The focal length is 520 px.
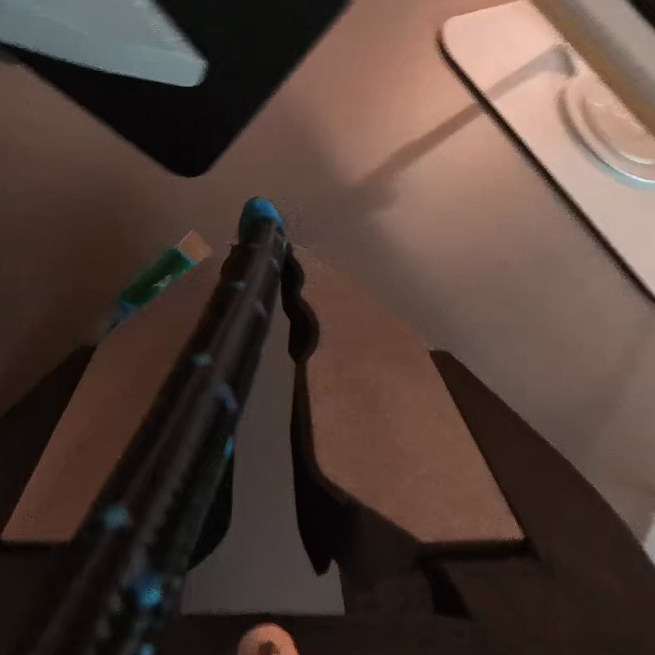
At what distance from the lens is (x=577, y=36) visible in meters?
0.23

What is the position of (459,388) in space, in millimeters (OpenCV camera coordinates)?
(21, 10, 92)

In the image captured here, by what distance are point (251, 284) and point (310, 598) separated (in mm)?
117

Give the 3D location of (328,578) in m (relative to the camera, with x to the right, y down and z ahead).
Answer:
(-0.001, 0.081, 0.176)

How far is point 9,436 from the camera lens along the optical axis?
7.3 centimetres

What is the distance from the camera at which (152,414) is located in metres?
0.08

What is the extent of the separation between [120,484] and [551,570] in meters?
0.05

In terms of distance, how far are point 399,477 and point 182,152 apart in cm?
7.9

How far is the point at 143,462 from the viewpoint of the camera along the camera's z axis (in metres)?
0.07

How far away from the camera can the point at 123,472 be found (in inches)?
2.68

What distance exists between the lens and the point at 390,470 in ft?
0.25

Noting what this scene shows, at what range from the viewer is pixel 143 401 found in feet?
0.27

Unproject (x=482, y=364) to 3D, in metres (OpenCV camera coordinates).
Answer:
(0.065, 0.015, 0.240)

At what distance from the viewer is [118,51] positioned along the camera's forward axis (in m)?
0.08

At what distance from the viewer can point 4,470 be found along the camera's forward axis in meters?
0.07
